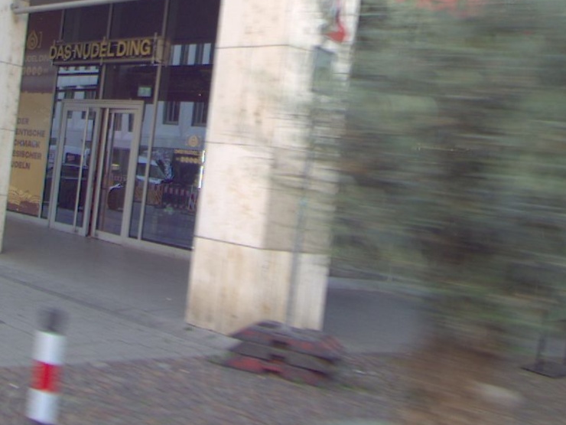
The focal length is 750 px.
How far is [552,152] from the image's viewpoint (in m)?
1.63

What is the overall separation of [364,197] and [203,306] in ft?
16.8

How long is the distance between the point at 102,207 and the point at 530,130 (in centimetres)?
1273

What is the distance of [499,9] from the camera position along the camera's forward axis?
179 cm

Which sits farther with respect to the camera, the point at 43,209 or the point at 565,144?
the point at 43,209

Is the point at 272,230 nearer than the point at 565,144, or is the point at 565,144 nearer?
the point at 565,144

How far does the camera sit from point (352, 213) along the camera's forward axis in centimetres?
203

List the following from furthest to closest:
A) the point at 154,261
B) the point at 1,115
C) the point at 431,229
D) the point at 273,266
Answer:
1. the point at 154,261
2. the point at 1,115
3. the point at 273,266
4. the point at 431,229

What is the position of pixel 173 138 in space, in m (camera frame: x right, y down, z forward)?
(-6.35, -4.05, 43.00)

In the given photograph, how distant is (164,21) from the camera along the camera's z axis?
14.4 m

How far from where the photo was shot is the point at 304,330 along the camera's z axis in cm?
688

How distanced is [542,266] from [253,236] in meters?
5.14

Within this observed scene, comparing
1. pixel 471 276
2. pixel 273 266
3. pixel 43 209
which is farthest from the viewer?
pixel 43 209

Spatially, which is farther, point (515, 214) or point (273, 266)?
point (273, 266)

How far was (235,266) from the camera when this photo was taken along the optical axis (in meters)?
6.76

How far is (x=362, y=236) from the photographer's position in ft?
6.16

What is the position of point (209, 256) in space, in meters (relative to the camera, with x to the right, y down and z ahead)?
(-0.69, 0.39, 6.98)

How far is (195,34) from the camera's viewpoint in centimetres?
1537

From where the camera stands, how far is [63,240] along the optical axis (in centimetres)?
1295

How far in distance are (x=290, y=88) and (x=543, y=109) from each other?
515 cm

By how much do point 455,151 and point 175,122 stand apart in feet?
140

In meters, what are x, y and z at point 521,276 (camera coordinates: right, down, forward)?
(0.53, 0.14, 1.78)

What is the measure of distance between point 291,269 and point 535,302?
503 cm
